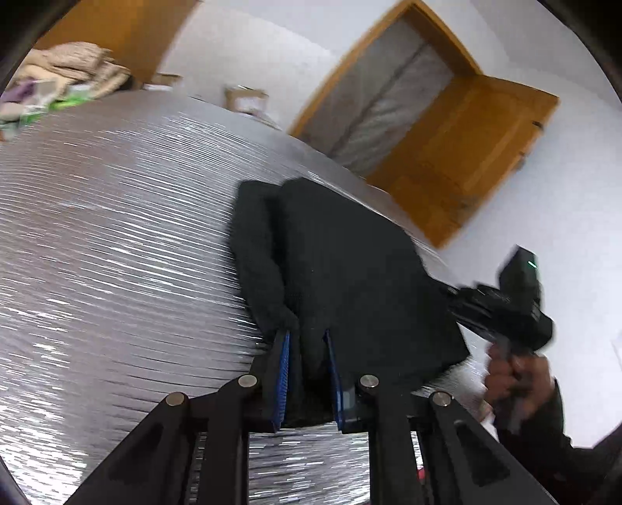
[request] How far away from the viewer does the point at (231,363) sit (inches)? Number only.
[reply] 4.0
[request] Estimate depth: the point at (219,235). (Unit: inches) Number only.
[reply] 6.3
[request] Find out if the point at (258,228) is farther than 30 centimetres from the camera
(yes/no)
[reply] no
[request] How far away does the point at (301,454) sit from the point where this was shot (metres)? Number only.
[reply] 0.086
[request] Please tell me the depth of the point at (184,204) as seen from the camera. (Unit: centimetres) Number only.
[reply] 15.9
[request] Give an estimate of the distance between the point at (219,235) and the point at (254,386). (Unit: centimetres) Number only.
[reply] 11.8
